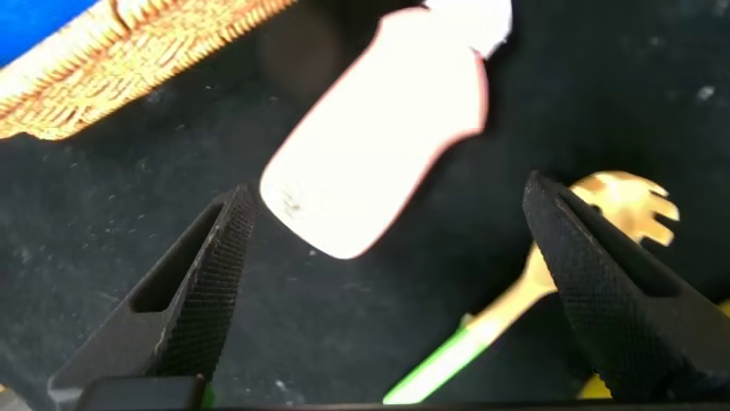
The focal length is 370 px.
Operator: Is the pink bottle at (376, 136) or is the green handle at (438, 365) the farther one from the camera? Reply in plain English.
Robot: Looks like the green handle.
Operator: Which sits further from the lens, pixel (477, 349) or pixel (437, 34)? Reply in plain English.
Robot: The more distant is pixel (477, 349).
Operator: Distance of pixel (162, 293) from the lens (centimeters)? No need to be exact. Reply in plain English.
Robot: I'd estimate 8 cm.
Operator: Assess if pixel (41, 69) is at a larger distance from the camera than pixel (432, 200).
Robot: no
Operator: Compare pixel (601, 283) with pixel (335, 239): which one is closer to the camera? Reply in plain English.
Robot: That's pixel (601, 283).
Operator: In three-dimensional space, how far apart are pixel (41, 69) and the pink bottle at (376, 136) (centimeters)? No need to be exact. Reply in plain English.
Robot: The distance is about 10 cm.
